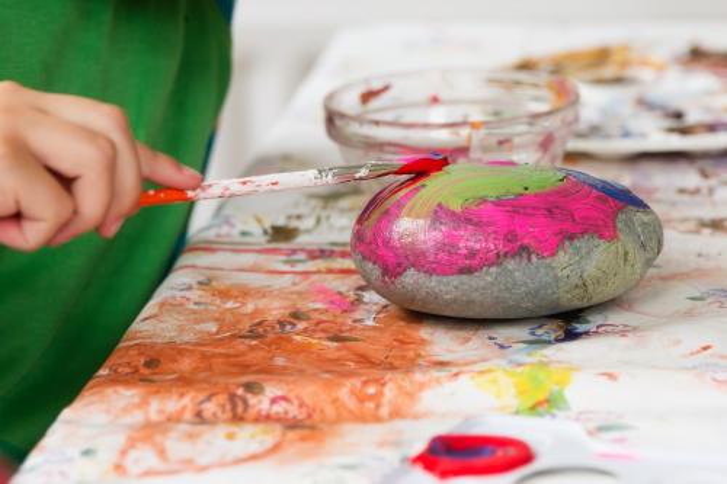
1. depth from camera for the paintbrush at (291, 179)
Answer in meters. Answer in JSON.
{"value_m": 0.677}
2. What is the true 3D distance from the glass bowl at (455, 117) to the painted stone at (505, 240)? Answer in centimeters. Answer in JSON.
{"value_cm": 25.3}
